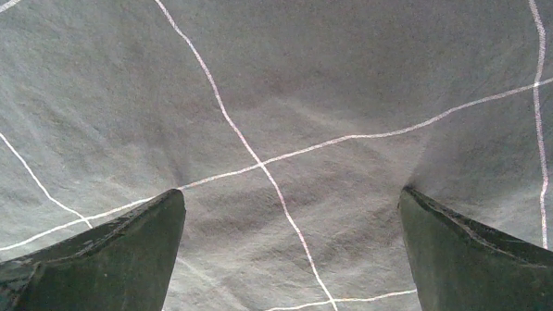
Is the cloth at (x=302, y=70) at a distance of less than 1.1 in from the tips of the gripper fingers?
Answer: no
